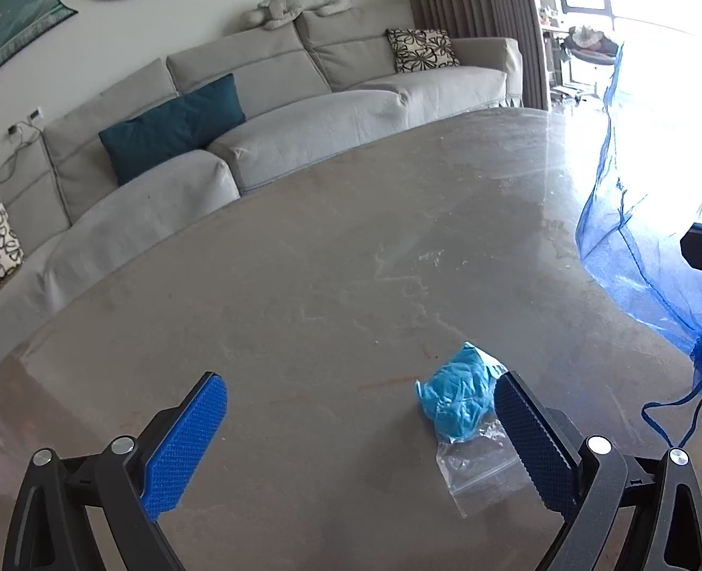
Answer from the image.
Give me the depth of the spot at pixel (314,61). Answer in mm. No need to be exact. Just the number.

1458

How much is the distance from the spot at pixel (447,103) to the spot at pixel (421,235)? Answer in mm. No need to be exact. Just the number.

1283

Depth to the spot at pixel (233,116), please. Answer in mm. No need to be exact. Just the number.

1238

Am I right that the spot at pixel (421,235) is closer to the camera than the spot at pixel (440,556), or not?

no

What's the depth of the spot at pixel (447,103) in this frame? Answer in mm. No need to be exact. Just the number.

1257

